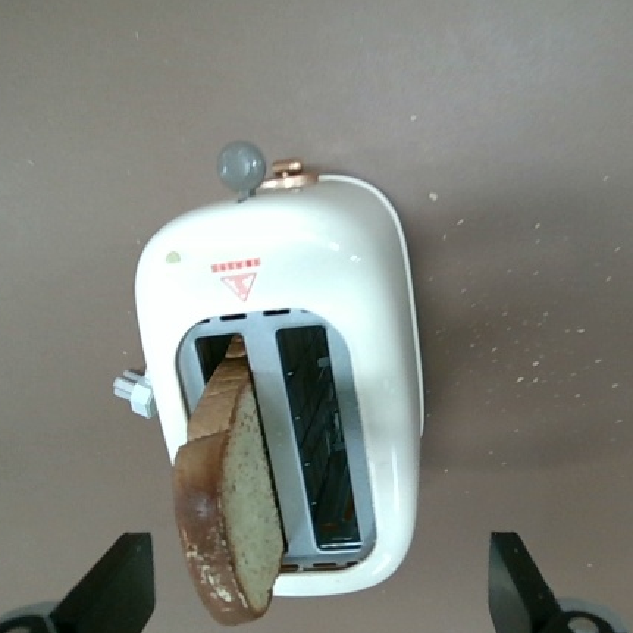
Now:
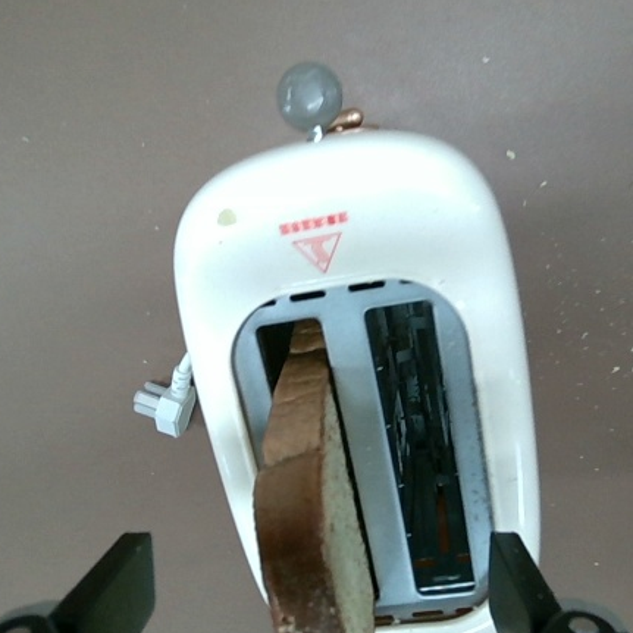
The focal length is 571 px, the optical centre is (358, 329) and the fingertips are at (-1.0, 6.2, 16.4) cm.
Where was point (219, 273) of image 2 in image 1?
[167, 297]
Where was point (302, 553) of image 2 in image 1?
[204, 501]
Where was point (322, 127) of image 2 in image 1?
[250, 189]
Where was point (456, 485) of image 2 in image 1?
[346, 467]
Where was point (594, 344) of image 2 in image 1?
[501, 357]
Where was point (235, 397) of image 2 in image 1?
[178, 390]
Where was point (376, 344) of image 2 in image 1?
[285, 355]
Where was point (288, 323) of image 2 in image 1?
[221, 336]
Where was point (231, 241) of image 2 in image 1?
[175, 274]
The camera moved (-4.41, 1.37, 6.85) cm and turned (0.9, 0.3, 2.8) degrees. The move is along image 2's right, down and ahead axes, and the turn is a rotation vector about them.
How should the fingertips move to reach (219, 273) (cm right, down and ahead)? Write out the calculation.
Same point in image 1: (167, 297)
Lens distortion: small
With the camera's turn undone = (167, 297) rotated by (-0.9, -0.3, -2.8) degrees = (163, 315)
Parallax in x = 163 - 219 = -56 px
Pixels from centre = 163 - 358 = -195 px
Depth = (focal length × move right - pixels from centre × move ahead) / parallax = (571 × (-4.41) - (-195) × 6.85) / (-56) = (-2518.11 - (-1335.75)) / (-56) = -1182.36 / (-56) = 21.1 cm
Right of the camera = (x - centre x) × depth / focal length = (219 - 358) × 21.1 / 571 = -5.1 cm
Down from the camera = (y - centre y) × depth / focal length = (273 - 329) × 21.1 / 571 = -2.1 cm
Offset = (right, down, depth) - fingertips = (-5.1, -2.1, 21.1) - (-1.0, 6.2, 16.4) = (-4.1, -8.3, 4.7) cm
Between the fingers? no
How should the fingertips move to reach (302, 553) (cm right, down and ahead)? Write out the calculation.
Same point in image 1: (204, 501)
Lens distortion: small
With the camera's turn undone = (204, 501) rotated by (-0.9, -0.3, -2.8) degrees = (209, 519)
Parallax in x = 209 - 302 = -93 px
Pixels from centre = 209 - 358 = -149 px
Depth = (focal length × move right - pixels from centre × move ahead) / parallax = (571 × (-4.41) - (-149) × 6.85) / (-93) = (-2518.11 - (-1020.65)) / (-93) = -1497.46 / (-93) = 16.1 cm
Right of the camera = (x - centre x) × depth / focal length = (302 - 358) × 16.1 / 571 = -1.6 cm
Down from the camera = (y - centre y) × depth / focal length = (553 - 329) × 16.1 / 571 = 6.3 cm
Offset = (right, down, depth) - fingertips = (-1.6, 6.3, 16.1) - (-1.0, 6.2, 16.4) = (-0.6, 0.1, -0.3) cm
Between the fingers? yes
